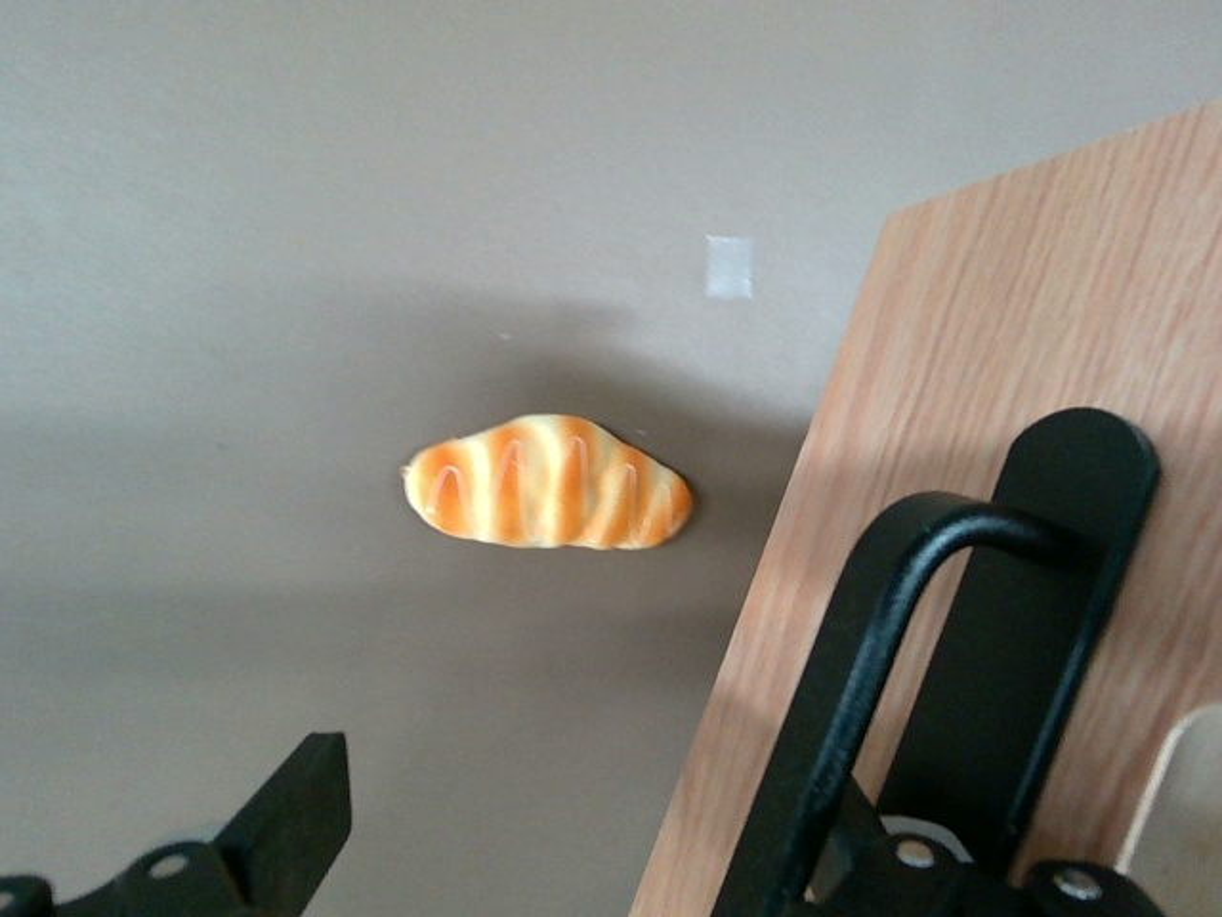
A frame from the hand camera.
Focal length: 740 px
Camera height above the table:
14.2 inches
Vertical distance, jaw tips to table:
8.2 inches
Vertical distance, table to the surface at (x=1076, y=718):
10.5 inches
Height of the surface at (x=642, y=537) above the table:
1.0 inches
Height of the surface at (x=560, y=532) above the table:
1.3 inches
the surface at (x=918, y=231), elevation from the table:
6.8 inches
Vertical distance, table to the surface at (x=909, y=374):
7.6 inches
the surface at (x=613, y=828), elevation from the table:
0.0 inches
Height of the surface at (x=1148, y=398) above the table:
10.1 inches
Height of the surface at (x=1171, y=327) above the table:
10.0 inches
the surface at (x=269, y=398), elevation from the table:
0.0 inches
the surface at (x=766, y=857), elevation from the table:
10.5 inches
